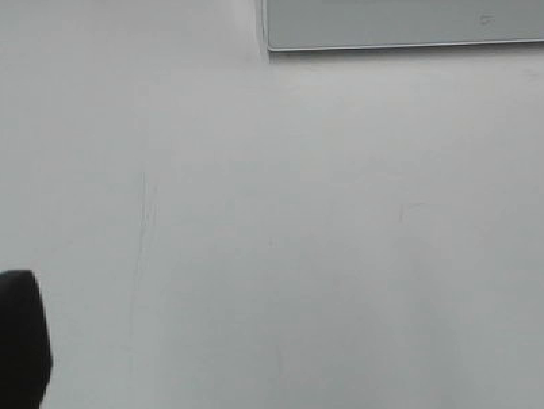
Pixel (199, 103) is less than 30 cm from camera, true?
No.

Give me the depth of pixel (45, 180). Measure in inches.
18.3 in.

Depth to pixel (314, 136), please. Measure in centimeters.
48.4 cm.

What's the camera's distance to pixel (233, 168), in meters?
0.467 m.

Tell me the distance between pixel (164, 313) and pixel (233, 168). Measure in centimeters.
11.4 cm.

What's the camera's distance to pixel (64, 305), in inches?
16.0 in.

